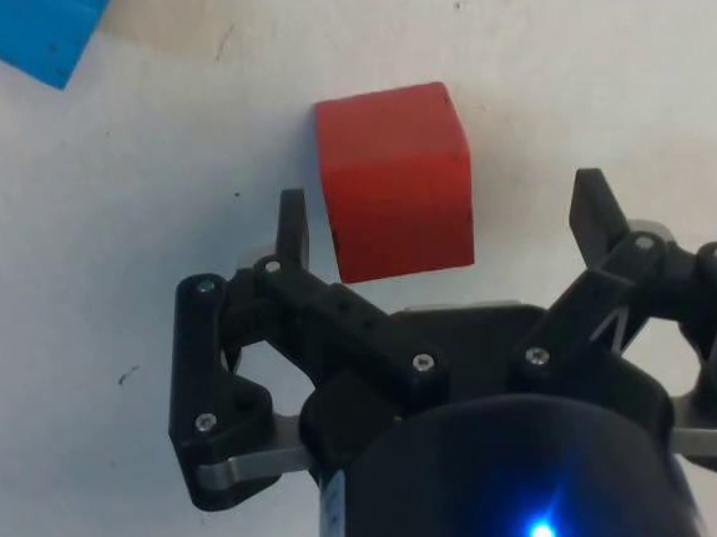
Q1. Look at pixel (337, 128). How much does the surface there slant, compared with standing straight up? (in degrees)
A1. 2 degrees.

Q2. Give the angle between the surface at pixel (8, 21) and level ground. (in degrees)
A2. 1 degree.

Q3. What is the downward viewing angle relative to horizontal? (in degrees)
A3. 52 degrees.

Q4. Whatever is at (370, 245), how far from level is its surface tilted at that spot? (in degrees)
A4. 2 degrees.

